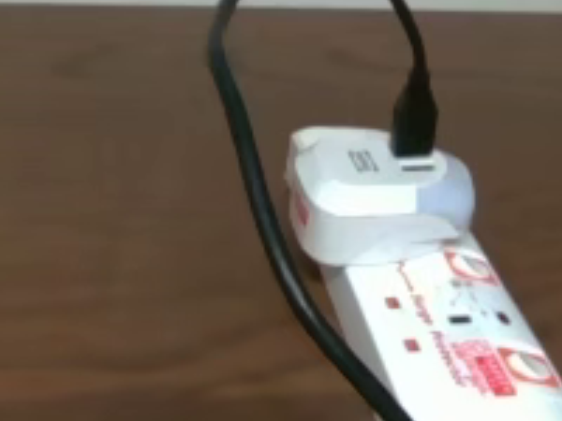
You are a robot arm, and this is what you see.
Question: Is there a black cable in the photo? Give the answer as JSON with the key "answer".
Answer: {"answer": "yes"}

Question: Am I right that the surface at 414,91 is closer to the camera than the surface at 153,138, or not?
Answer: yep

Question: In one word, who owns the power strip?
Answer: Unknown

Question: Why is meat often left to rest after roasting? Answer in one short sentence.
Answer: Resting helps the meat hold on to its juices when it is cut.

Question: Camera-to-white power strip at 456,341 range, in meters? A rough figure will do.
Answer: 0.33 metres

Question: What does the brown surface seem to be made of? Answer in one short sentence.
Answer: It seems to be made of wood or a wood-look material.

